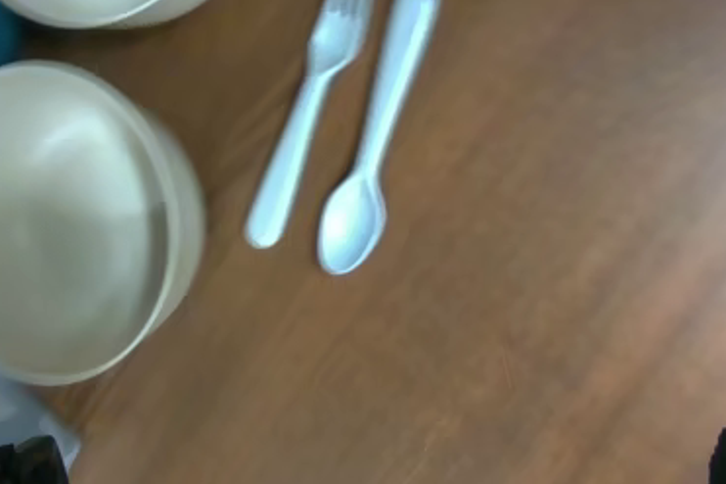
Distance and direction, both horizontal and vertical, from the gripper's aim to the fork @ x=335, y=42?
left: 22 mm, up: 24 mm

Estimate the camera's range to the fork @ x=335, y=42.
350 mm

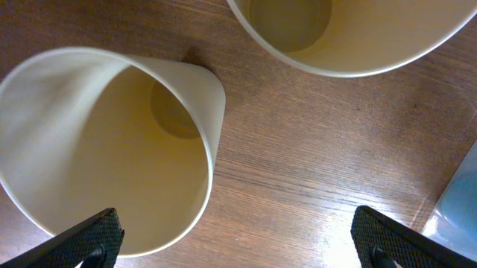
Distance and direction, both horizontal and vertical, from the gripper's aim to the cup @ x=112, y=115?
left: 89 mm, up: 9 mm

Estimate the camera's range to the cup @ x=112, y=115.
170 mm

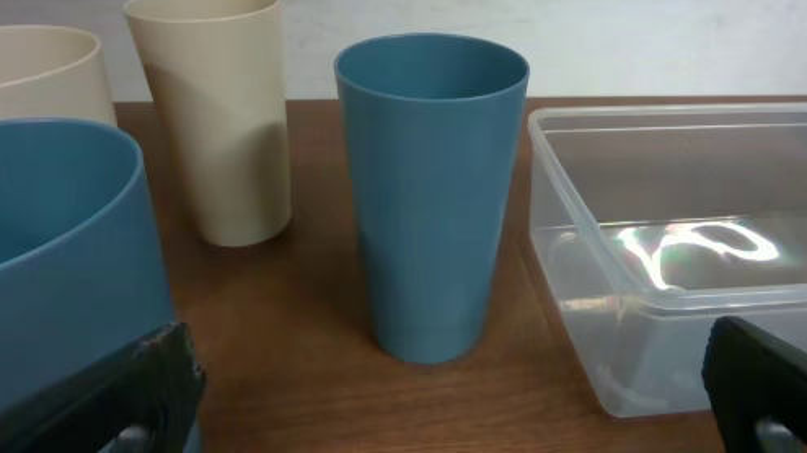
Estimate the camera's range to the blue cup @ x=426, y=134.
215 mm

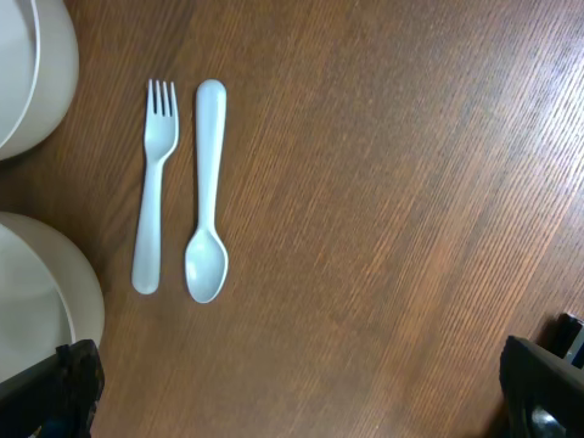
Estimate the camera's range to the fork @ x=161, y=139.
289 mm

